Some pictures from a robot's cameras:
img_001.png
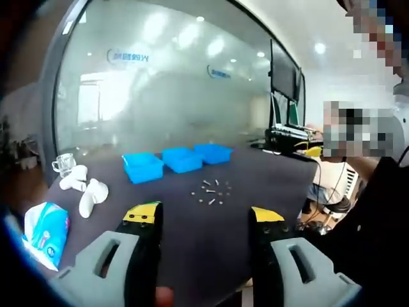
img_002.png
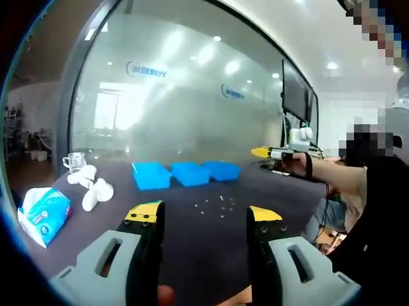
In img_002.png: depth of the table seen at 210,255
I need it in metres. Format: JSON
{"result_m": 0.174}
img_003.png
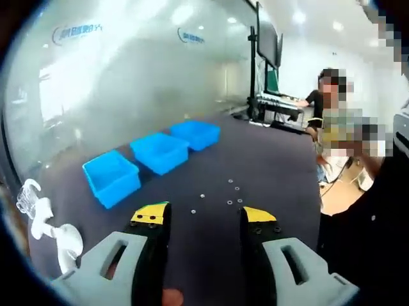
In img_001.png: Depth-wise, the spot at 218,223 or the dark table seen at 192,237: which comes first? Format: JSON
{"result": "dark table seen at 192,237"}
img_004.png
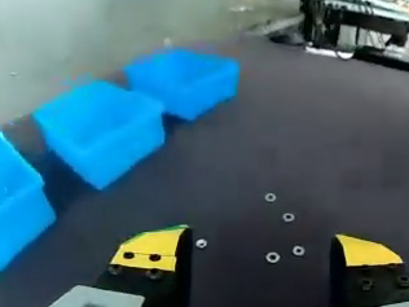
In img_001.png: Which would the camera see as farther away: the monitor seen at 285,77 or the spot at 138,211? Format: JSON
{"result": "monitor seen at 285,77"}
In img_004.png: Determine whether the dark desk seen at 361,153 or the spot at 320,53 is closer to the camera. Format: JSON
{"result": "dark desk seen at 361,153"}
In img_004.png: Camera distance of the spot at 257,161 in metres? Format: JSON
{"result_m": 0.299}
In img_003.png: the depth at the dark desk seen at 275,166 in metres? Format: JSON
{"result_m": 0.360}
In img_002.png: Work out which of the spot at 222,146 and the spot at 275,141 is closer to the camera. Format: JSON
{"result": "spot at 222,146"}
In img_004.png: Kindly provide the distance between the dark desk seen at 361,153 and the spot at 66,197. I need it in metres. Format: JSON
{"result_m": 0.339}
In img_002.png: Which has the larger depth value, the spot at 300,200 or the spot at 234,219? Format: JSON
{"result": "spot at 300,200"}
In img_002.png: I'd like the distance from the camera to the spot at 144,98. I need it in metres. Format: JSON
{"result_m": 0.631}
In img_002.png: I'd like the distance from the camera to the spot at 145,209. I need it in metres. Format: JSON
{"result_m": 0.089}
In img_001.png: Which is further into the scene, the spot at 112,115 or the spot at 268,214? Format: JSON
{"result": "spot at 112,115"}
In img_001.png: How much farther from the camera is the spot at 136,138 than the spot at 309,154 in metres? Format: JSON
{"result_m": 0.328}
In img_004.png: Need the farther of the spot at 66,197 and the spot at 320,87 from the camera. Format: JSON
{"result": "spot at 320,87"}
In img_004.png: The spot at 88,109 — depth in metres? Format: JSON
{"result_m": 0.378}
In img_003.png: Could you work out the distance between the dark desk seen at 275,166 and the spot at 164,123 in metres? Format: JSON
{"result_m": 0.567}
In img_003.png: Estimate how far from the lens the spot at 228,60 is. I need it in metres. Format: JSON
{"result_m": 0.953}
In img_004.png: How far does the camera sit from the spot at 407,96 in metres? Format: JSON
{"result_m": 0.394}
